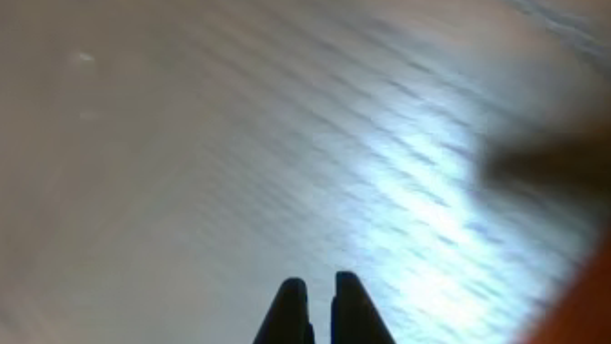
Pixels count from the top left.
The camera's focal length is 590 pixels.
Let me know the depth of pixel (204, 332). Answer in mm. 175mm
Estimate the distance from the camera to pixel (551, 62). Answer in mm. 100mm
Tell me the distance from the viewpoint to pixel (319, 37). Answer in mm. 126mm
Which sits closer to the camera, pixel (571, 60) or pixel (326, 233), in this frame? Pixel (571, 60)
Estimate the camera's range to pixel (417, 19). Answer in mm. 112mm
what depth is pixel (584, 202) at
Answer in mm. 104mm
